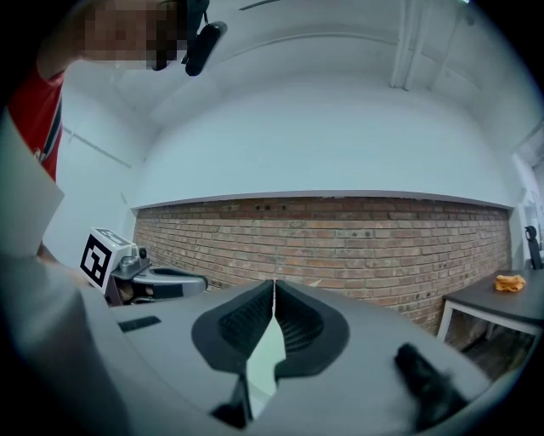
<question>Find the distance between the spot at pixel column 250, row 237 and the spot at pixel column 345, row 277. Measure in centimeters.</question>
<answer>around 67.1cm</answer>
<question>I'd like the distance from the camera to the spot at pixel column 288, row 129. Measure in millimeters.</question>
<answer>around 873mm</answer>
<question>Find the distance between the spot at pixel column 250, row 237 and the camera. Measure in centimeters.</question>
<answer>around 89.6cm</answer>
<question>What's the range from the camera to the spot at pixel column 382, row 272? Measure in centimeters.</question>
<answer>around 60.2cm</answer>
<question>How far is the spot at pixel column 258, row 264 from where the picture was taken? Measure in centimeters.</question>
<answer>around 83.0cm</answer>
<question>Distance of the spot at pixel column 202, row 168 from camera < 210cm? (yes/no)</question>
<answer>yes</answer>
